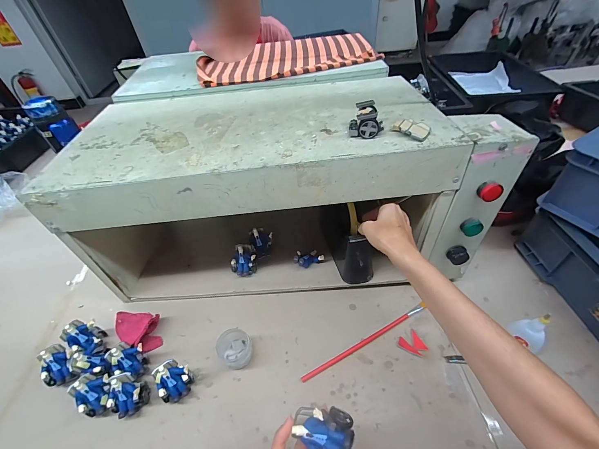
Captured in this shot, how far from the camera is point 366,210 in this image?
50.1 centimetres

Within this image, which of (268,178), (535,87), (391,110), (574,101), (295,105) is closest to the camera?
(268,178)

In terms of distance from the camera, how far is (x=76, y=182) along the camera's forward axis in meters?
0.372

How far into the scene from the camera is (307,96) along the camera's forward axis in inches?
20.01

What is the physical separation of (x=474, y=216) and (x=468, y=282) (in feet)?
0.622

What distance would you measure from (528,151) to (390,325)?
329mm

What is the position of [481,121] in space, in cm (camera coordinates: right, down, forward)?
(25.1, -14.3, 38.5)

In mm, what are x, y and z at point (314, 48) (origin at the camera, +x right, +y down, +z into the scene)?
(38, -466, 737)

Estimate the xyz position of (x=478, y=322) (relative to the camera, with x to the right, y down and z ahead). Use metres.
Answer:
(0.186, 0.102, 0.290)

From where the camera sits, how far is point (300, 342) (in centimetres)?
48.7

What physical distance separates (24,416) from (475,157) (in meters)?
0.756

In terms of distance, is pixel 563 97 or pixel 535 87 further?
pixel 535 87

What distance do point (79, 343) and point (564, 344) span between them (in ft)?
2.611

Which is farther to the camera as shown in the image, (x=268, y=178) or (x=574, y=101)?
(x=574, y=101)

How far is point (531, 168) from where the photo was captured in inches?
22.39

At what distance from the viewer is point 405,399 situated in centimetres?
41.3

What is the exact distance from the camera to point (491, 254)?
57.7cm

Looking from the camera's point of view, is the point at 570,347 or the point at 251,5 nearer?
the point at 570,347

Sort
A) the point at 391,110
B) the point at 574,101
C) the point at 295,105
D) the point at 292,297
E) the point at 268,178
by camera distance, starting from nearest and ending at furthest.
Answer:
the point at 268,178 < the point at 391,110 < the point at 295,105 < the point at 292,297 < the point at 574,101

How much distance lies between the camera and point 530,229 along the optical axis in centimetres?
54.4

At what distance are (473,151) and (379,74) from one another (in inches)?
12.89

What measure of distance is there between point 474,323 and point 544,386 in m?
0.069

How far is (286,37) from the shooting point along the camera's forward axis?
1.085 m
